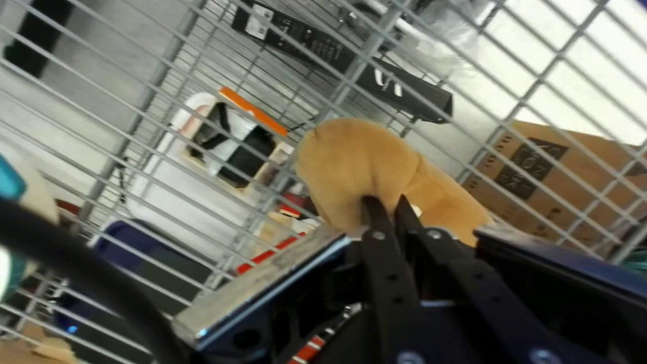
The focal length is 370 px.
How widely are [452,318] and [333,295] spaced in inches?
1.56

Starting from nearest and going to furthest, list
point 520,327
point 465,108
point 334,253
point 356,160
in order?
1. point 520,327
2. point 334,253
3. point 356,160
4. point 465,108

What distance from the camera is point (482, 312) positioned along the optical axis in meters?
0.090

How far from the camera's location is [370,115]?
2.928ft

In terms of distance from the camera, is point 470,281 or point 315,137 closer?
point 470,281

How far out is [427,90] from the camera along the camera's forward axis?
723mm

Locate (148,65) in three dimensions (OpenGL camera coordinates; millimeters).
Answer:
(-409, 274, -861)

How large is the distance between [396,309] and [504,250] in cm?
5.1

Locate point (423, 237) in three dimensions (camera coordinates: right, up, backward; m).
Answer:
(0.035, -0.019, -0.130)

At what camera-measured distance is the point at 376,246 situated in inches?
4.87

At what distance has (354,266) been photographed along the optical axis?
11.8 cm

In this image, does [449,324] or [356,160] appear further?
[356,160]

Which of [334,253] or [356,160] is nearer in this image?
[334,253]

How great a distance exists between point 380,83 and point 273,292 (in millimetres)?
651

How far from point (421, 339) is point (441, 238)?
56 millimetres

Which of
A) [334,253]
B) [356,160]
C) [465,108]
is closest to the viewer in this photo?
[334,253]

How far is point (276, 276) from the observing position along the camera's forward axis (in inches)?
4.14

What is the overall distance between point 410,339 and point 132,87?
968mm

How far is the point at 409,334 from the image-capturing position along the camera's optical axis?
0.081m

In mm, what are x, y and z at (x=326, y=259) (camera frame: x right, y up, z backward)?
(0, -23, -115)

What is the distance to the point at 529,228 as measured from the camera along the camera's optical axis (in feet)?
2.331

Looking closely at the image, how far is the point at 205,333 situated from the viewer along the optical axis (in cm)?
8.6

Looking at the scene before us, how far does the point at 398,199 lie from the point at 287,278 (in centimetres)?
7.3
